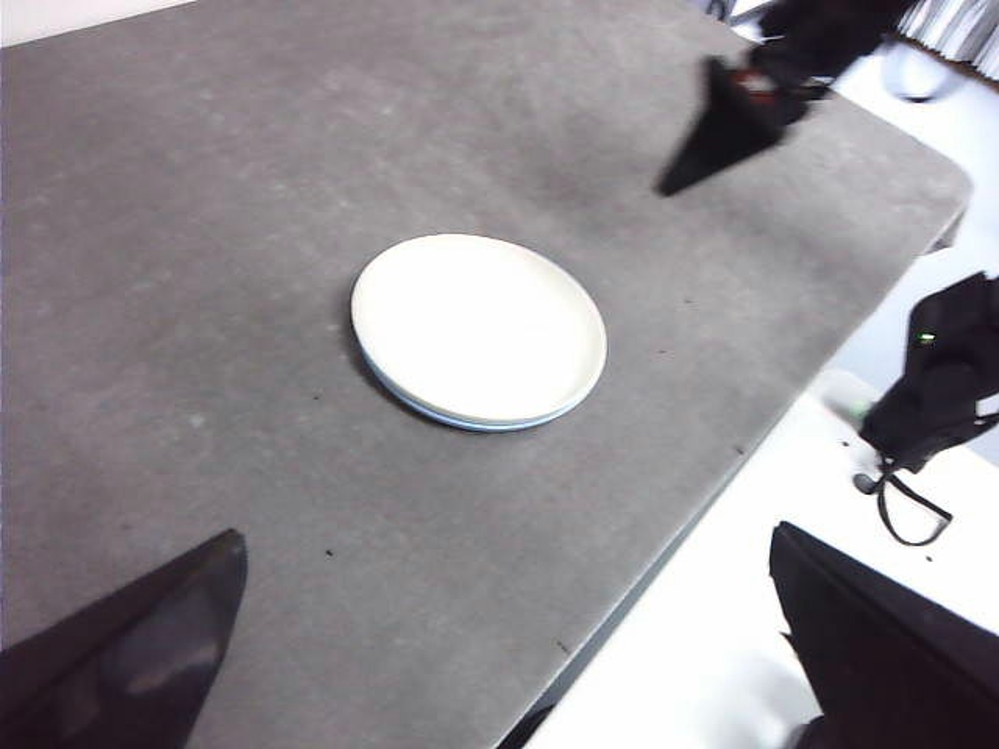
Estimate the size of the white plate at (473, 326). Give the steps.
Physical span ≈ 20.2 cm
Opposite edges: (351, 311), (604, 351)
Apparent span = √((604 - 351)² + (351 - 311)²) = 256 px
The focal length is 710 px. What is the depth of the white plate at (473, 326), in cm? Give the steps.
Depth = focal length · physical span / apparent span = 710 · 20.2 / 256 = 56.0 cm
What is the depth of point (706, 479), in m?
0.54
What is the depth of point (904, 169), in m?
0.88
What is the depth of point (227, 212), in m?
0.62
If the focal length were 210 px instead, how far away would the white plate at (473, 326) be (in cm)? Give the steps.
Depth = focal length · physical span / apparent span = 210 · 20.2 / 256 = 16.6 cm
